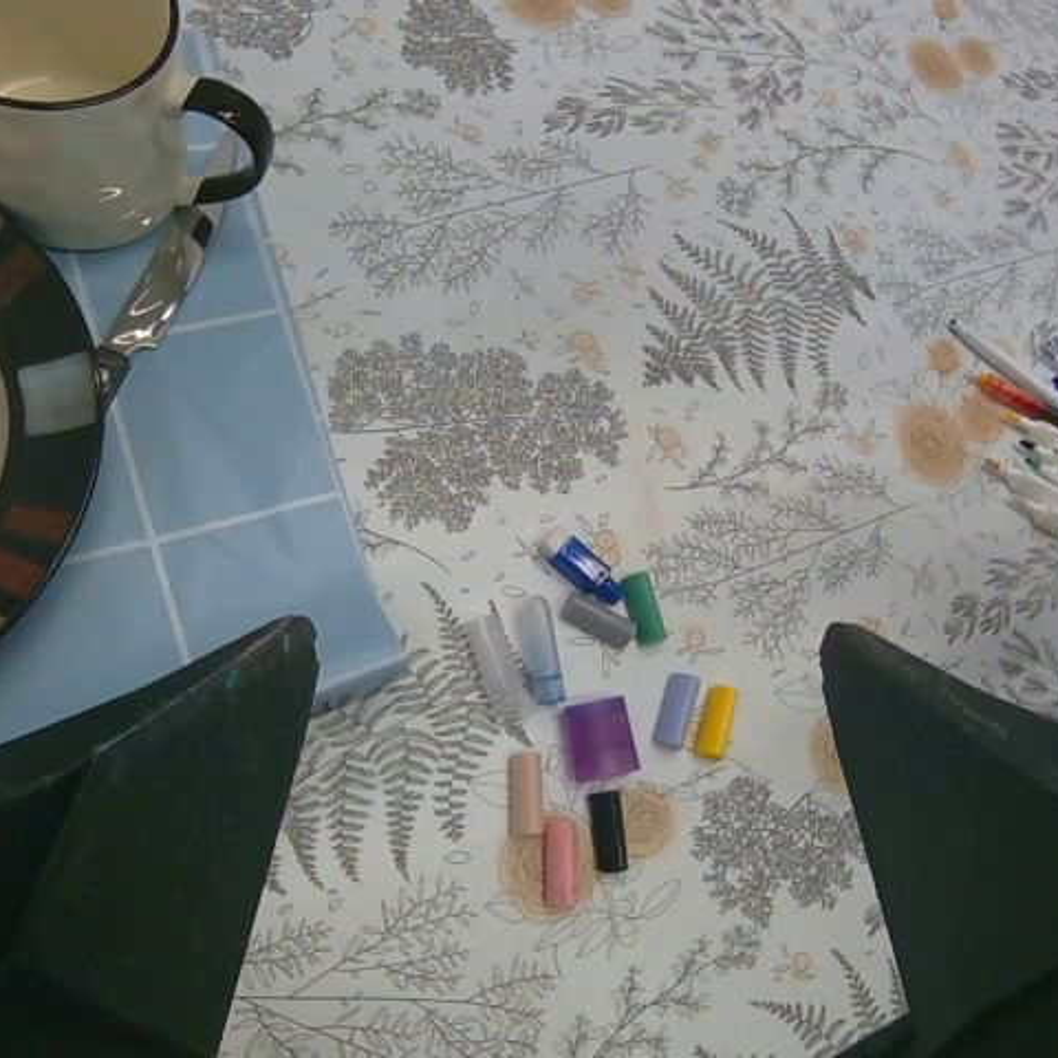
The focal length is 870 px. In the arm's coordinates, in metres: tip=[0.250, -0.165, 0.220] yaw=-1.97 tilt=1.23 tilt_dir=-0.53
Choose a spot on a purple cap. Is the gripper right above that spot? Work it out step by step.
Purple cap: at (600, 743)
Where the gripper would land: (394, 747)
Error right in the image ≈ 0.078 m
Error up in the image ≈ 0.003 m
Image right, in the arm's axes = (cos(yaw), sin(yaw)) = (cos(-1.97), sin(-1.97)) = (-0.389, -0.921)
Image up, in the arm's axes = (-sin(yaw), cos(yaw)) = (0.921, -0.389)
Move = error right × image right + error up × image up = 0.078 × (-0.389, -0.921) + 0.003 × (0.921, -0.389) = (-0.028, -0.073) m
Goal = tip + move = (0.250, -0.165) + (-0.028, -0.073) = (0.222, -0.238) m
Length of the move = √((-0.028)² + (-0.073)²) = 0.078 m
Lined up (within 0.02 m)? 0.078 ≥ 0.02, so no
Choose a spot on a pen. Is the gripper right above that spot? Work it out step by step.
Pen: at (997, 358)
Where the gripper would land: (394, 747)
Error right in the image ≈ 0.315 m
Error up in the image ≈ 0.222 m
Image right, in the arm's axes = (cos(yaw), sin(yaw)) = (cos(-1.97), sin(-1.97)) = (-0.389, -0.921)
Image up, in the arm's axes = (-sin(yaw), cos(yaw)) = (0.921, -0.389)
Move = error right × image right + error up × image up = 0.315 × (-0.389, -0.921) + 0.222 × (0.921, -0.389) = (0.082, -0.376) m
Goal = tip + move = (0.250, -0.165) + (0.082, -0.376) = (0.332, -0.541) m
Length of the move = √(0.082² + (-0.376)²) = 0.385 m
Lined up (within 0.02 m)? 0.385 ≥ 0.02, so no
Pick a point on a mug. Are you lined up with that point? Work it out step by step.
Mug: at (31, 67)
Where the gripper would land: (394, 747)
Error right in the image ≈ -0.160 m
Error up in the image ≈ 0.241 m
Image right, in the arm's axes = (cos(yaw), sin(yaw)) = (cos(-1.97), sin(-1.97)) = (-0.389, -0.921)
Image up, in the arm's axes = (-sin(yaw), cos(yaw)) = (0.921, -0.389)
Move = error right × image right + error up × image up = -0.160 × (-0.389, -0.921) + 0.241 × (0.921, -0.389) = (0.284, 0.054) m
Goal = tip + move = (0.250, -0.165) + (0.284, 0.054) = (0.534, -0.111) m
Length of the move = √(0.284² + 0.054²) = 0.289 m
Lined up (within 0.02 m)? 0.289 ≥ 0.02, so no
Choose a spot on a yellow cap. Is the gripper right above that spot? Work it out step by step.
Yellow cap: at (713, 737)
Where the gripper would land: (394, 747)
Error right in the image ≈ 0.130 m
Error up in the image ≈ 0.008 m
Image right, in the arm's axes = (cos(yaw), sin(yaw)) = (cos(-1.97), sin(-1.97)) = (-0.389, -0.921)
Image up, in the arm's axes = (-sin(yaw), cos(yaw)) = (0.921, -0.389)
Move = error right × image right + error up × image up = 0.130 × (-0.389, -0.921) + 0.008 × (0.921, -0.389) = (-0.043, -0.123) m
Goal = tip + move = (0.250, -0.165) + (-0.043, -0.123) = (0.207, -0.288) m
Length of the move = √((-0.043)² + (-0.123)²) = 0.130 m
Lined up (within 0.02 m)? 0.130 ≥ 0.02, so no
